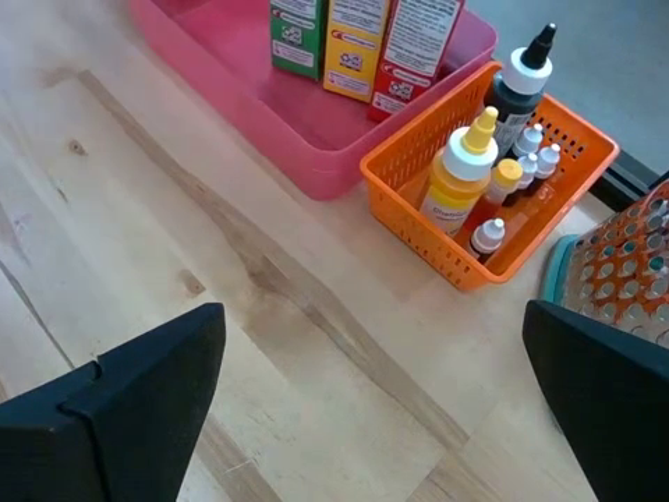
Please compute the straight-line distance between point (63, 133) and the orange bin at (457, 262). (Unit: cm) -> 30.4 centimeters
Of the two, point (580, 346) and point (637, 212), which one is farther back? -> point (637, 212)
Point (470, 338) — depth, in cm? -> 29.5 centimeters
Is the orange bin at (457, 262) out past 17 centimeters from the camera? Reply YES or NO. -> YES
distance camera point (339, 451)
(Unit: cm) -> 25.7 centimeters
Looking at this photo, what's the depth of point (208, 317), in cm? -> 9.7 centimeters
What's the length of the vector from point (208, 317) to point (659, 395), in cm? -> 8.2 centimeters
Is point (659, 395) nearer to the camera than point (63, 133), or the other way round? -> point (659, 395)
